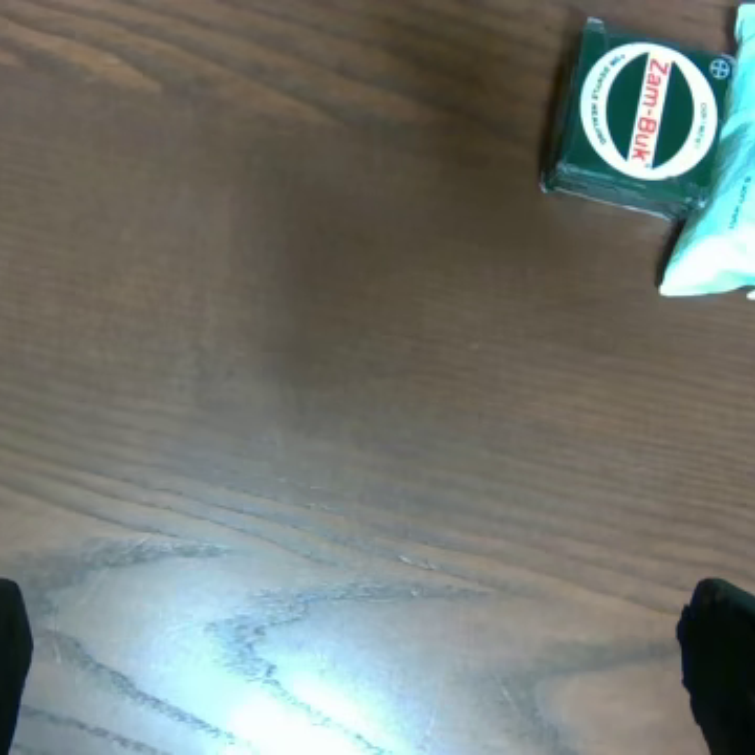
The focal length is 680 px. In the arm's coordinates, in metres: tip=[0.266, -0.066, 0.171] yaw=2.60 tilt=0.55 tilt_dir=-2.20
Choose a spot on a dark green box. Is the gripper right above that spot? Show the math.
Dark green box: pixel (644, 97)
Spot straight below the gripper: (321, 502)
Gap right in the image ~ 0.124 m
Gap up in the image ~ 0.161 m
Image right, in the arm's axes = (cos(yaw), sin(yaw)) = (cos(2.60), sin(2.60)) = (-0.857, 0.516)
Image up, in the arm's axes = (-sin(yaw), cos(yaw)) = (-0.516, -0.857)
Move = gap right * image right + gap up * image up = 0.124 * (-0.857, 0.516) + 0.161 * (-0.516, -0.857) = (-0.189, -0.074) m
Goal = tip + move = (0.266, -0.066) + (-0.189, -0.074) = (0.077, -0.140) m
Distance to move = sqrt((-0.189)**2 + (-0.074)**2) = 0.203 m
Lined up (within 0.02 m)? 0.203 >= 0.02, so no
